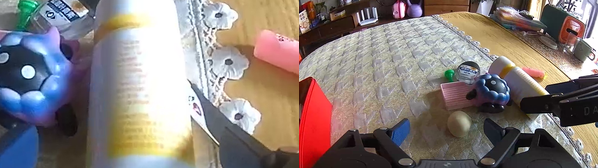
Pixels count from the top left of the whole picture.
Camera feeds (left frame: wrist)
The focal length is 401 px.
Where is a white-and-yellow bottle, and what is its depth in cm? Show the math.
Position in the image: (139, 95)
Edge pixels: (89, 100), (189, 100)
Size in the image = 189 - 89 = 100 px
True size ~ 4.3 cm
Distance from the camera = focal length * true size / size in the image = 401 * 4.3 / 100 = 17.2 cm
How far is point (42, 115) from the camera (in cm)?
17.9
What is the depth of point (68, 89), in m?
0.184
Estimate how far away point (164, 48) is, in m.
0.180
